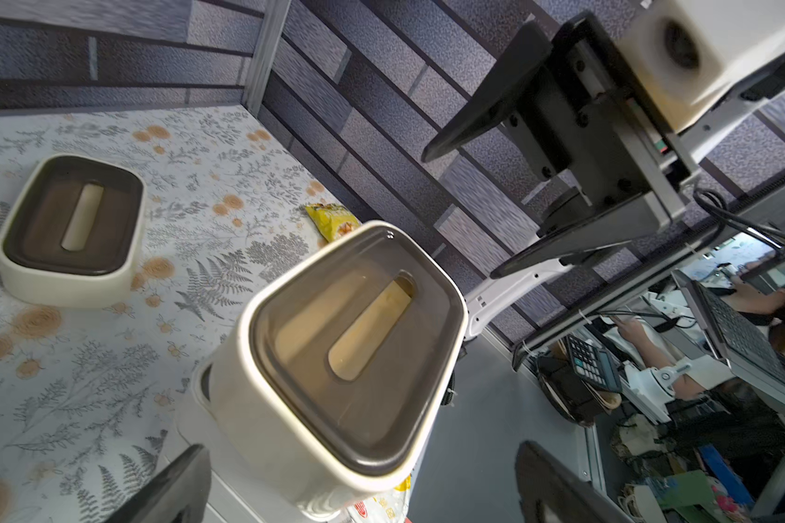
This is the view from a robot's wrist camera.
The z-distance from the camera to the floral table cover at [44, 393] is 33.0cm.
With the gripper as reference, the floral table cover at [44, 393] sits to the left.
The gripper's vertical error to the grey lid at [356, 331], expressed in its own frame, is 2.5cm down.
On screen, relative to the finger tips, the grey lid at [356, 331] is higher.
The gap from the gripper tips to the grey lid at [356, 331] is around 9.7cm.
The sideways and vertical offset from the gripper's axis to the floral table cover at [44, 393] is 33.0cm left and 16.2cm down.
